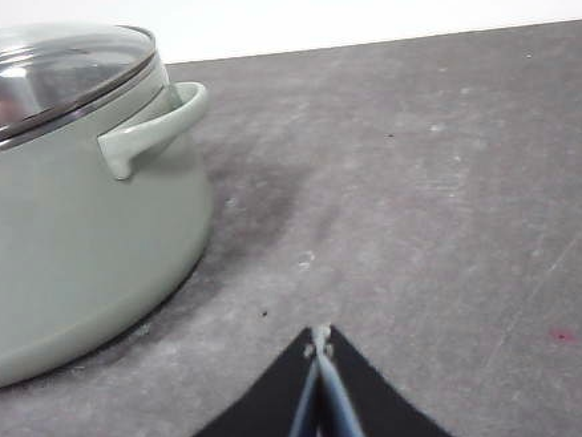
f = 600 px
Does the surface at column 207, row 242 fall at a range of less than 0.72 m from the camera? (Y/N) Y
distance from camera to the surface at column 315, row 282? Tell me briefly. I'd say 0.360 m.
Which sits further from the lens, the surface at column 302, row 280 or the surface at column 472, row 84? Tell me briefly. I think the surface at column 472, row 84.
